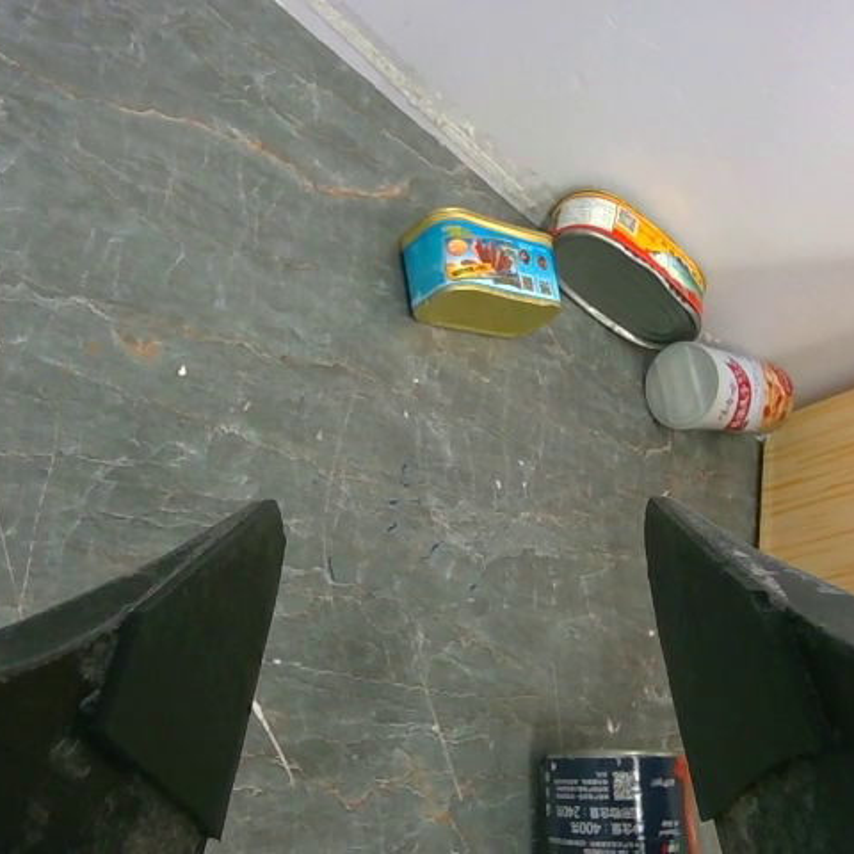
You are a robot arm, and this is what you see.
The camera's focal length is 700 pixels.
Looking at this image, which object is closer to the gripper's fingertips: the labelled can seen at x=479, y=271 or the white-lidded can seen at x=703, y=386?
labelled can
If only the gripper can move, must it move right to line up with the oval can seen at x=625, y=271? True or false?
true
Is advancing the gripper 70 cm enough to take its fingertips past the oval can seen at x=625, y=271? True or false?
true
